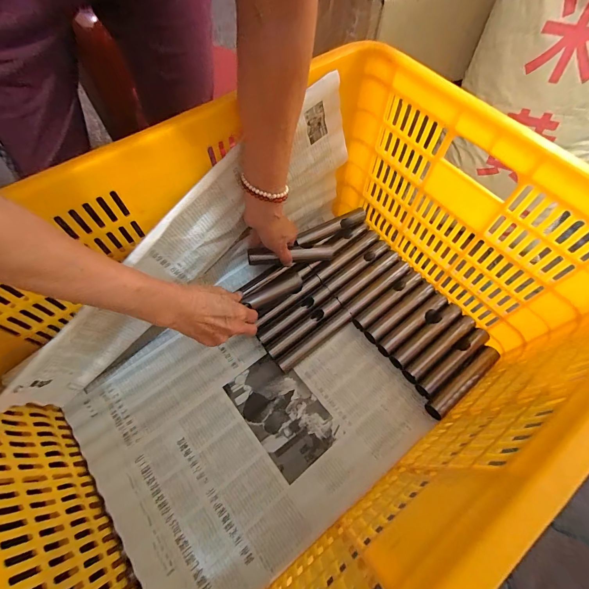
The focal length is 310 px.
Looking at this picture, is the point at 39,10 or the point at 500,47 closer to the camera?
the point at 39,10

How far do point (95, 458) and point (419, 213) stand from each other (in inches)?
22.17

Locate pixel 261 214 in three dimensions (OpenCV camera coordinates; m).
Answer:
(-0.042, -0.103, 0.402)

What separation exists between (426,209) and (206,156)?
0.302m

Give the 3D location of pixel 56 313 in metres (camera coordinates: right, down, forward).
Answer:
(-0.291, 0.023, 0.385)

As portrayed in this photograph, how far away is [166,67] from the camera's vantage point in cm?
42.7

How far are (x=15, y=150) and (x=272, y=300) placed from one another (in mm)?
431

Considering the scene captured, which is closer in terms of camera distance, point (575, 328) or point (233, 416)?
point (575, 328)

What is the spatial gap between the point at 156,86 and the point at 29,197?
26.4cm

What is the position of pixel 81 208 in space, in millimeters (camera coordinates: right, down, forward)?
(-209, -85, 308)

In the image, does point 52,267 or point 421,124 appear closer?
point 52,267

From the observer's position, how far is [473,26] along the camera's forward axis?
749mm

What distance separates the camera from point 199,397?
460 mm

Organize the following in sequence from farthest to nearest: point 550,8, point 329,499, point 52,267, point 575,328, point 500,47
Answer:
point 500,47
point 550,8
point 329,499
point 575,328
point 52,267

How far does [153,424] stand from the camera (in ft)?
1.451

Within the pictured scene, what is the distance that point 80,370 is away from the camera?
41.0 centimetres

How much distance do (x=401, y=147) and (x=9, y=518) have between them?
58.1cm

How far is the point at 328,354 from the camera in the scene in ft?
1.606

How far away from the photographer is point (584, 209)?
291 mm

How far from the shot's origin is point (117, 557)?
36.4 cm

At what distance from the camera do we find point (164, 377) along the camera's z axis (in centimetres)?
46.9

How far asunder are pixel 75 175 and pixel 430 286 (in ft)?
1.607

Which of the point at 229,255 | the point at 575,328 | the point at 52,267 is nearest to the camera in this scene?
the point at 52,267
